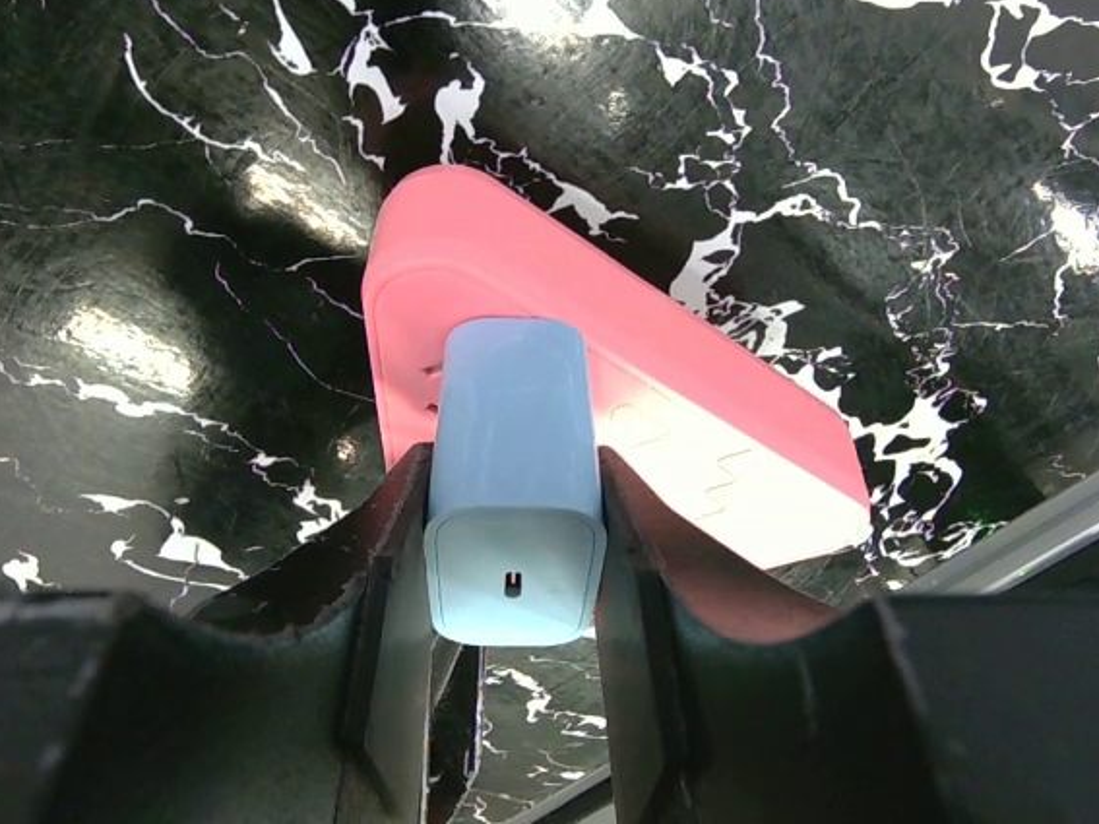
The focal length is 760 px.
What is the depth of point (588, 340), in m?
0.143
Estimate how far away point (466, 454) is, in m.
0.118
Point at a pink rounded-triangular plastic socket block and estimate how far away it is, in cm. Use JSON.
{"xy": [710, 408], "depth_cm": 15.5}
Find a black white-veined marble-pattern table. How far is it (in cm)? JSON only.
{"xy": [128, 185], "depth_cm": 15.9}
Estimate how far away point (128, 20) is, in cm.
14.0
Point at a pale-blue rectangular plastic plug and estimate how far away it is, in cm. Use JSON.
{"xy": [512, 427], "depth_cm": 12.2}
